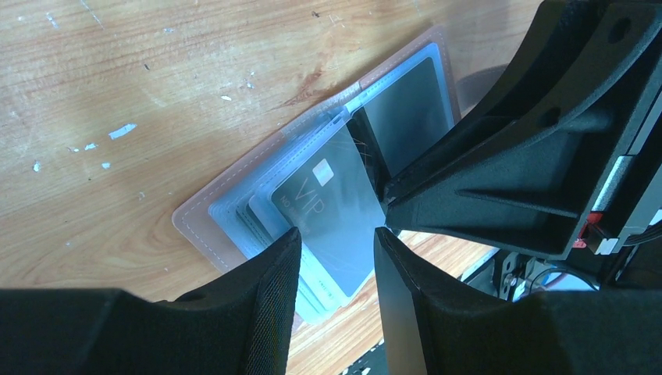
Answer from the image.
Q: What's the depth to point (7, 198)?
1: 10.4 cm 2: 6.7 cm
A: 1: 10.4 cm
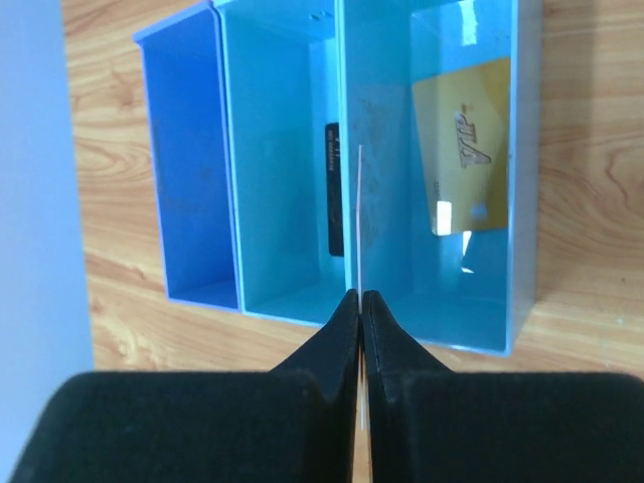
Q: What's the depth to point (62, 129)?
1: 228.0 cm 2: 25.0 cm 3: 109.1 cm 4: 52.2 cm
A: 4: 52.2 cm
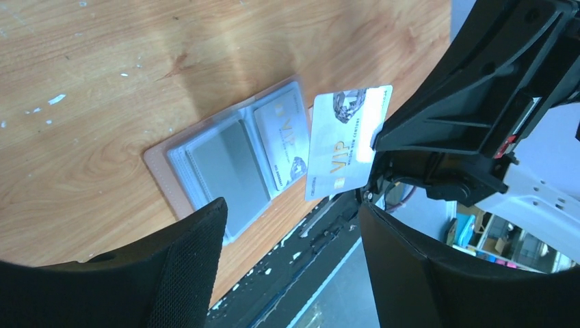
Q: What's the depth to point (87, 117)?
1: 66.5 cm 2: 17.4 cm 3: 34.0 cm
A: 2: 17.4 cm
